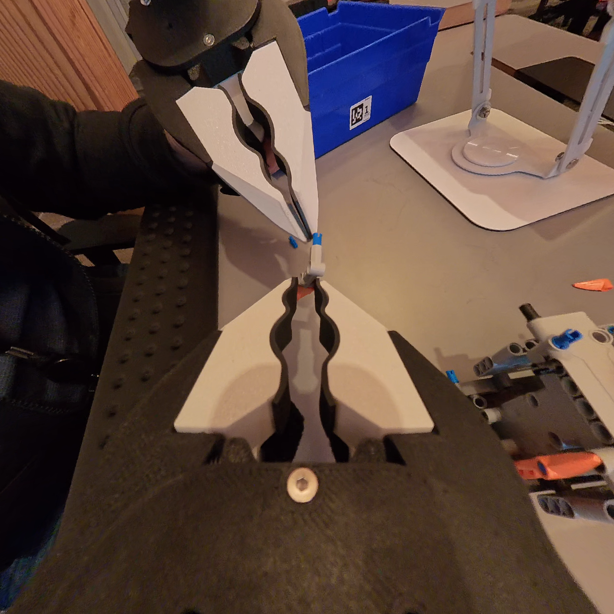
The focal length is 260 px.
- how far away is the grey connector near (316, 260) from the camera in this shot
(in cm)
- Depth: 13.3 centimeters.
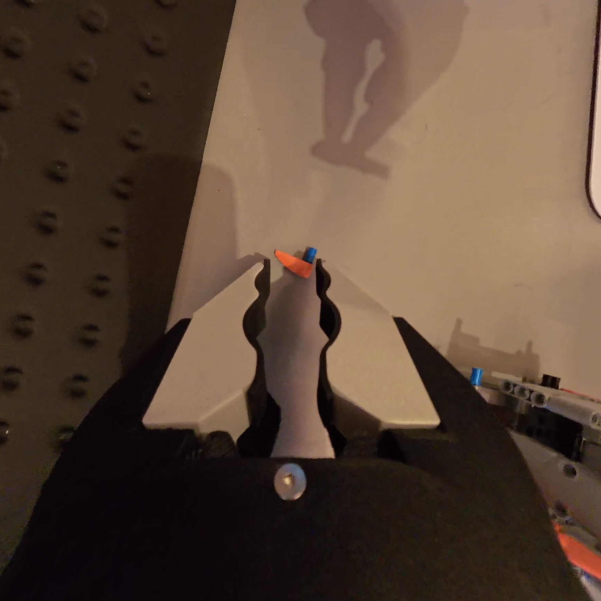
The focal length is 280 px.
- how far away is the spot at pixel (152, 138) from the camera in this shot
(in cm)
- Depth: 11.9 centimeters.
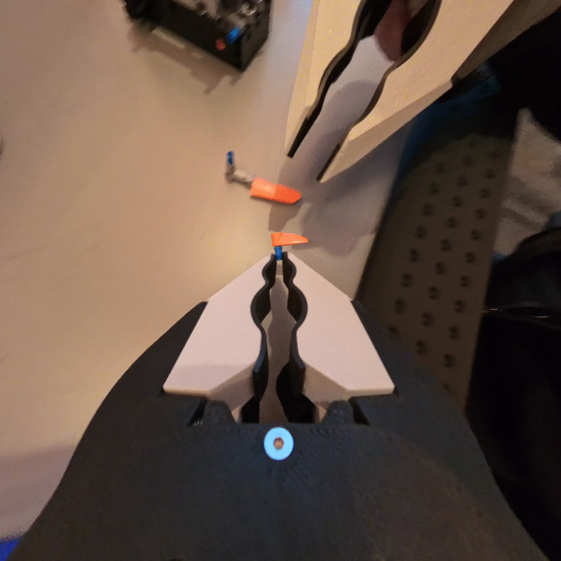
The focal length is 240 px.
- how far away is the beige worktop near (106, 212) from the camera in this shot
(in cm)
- Depth: 16.9 centimeters.
